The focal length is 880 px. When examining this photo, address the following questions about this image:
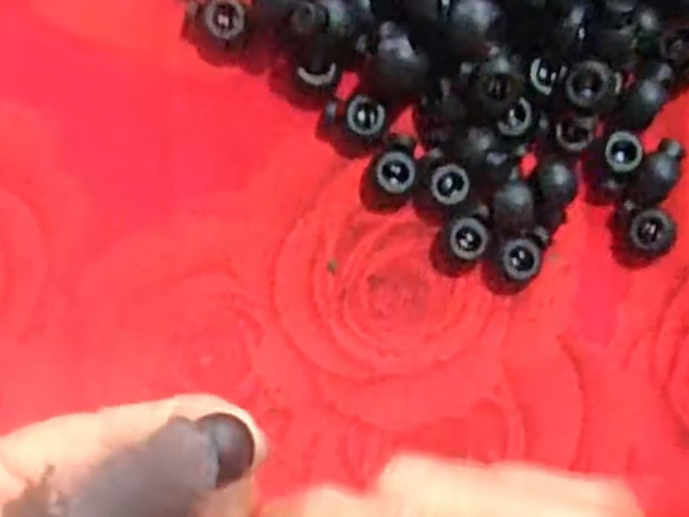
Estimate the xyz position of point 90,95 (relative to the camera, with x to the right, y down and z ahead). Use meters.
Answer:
(-0.074, -0.047, 0.274)

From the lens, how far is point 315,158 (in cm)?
27.4

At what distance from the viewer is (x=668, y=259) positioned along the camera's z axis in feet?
0.884

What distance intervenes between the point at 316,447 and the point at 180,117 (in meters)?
0.107

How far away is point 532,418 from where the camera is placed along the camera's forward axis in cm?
26.8

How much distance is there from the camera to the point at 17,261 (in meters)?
0.270

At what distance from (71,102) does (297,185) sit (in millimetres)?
70

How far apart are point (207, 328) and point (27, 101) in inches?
3.34

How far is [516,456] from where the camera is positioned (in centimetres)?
26.8

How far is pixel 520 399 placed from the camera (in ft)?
0.880

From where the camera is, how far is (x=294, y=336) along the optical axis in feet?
0.885

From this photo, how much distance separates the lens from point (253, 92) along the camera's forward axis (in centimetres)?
27.4

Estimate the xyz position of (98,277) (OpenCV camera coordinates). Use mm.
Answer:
(-73, 7, 270)

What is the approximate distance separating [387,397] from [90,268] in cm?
9.7

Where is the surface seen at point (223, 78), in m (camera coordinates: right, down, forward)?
(-0.035, -0.053, 0.274)

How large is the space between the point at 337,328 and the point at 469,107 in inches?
3.02

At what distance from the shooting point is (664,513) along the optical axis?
26.3 cm

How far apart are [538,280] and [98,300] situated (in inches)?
5.29
